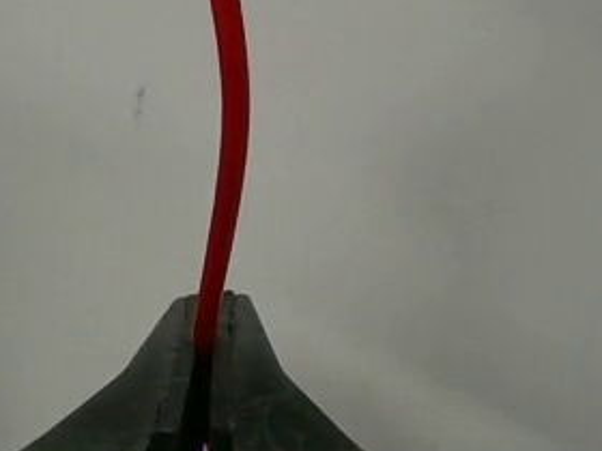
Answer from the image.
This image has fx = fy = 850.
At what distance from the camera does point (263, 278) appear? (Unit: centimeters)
about 23.8 centimeters

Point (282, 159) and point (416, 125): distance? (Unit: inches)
about 1.6 inches

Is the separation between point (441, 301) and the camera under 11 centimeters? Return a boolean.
false

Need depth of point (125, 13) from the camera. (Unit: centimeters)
about 27.5 centimeters

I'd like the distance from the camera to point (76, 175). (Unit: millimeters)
about 282 millimeters

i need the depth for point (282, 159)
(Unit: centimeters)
about 23.8 centimeters

